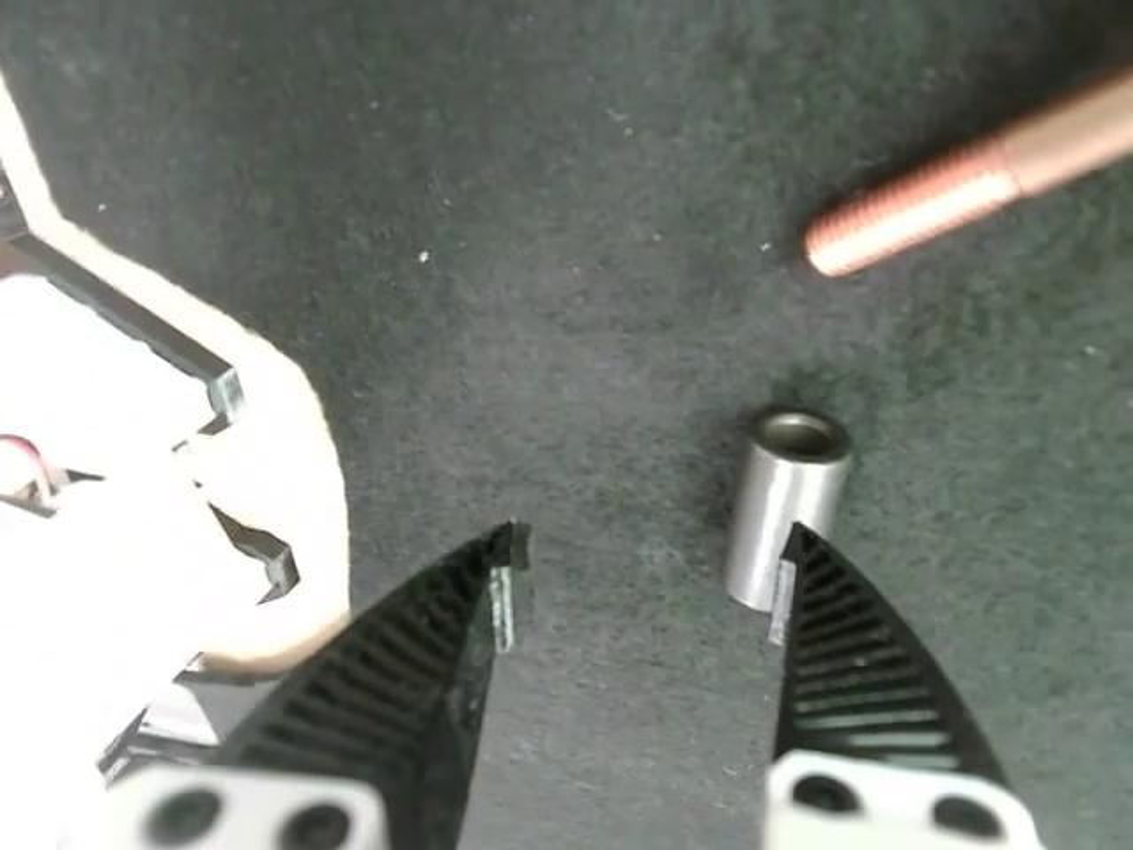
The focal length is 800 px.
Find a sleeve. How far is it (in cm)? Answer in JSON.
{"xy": [786, 507], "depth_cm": 13.6}
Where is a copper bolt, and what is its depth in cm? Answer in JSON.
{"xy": [963, 186], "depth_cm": 10.9}
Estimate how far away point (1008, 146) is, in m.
0.10
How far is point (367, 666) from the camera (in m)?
0.10
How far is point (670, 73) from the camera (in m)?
0.12
